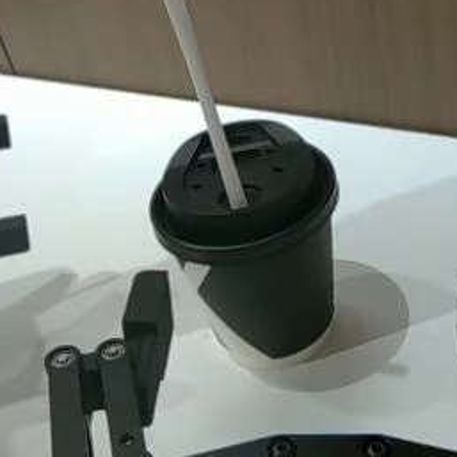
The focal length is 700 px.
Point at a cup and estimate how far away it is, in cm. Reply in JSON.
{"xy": [255, 262], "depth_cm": 30.5}
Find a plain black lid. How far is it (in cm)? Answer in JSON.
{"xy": [287, 173], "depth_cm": 31.4}
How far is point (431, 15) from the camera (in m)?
0.47
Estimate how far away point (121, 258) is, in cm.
45.6
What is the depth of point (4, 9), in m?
0.71
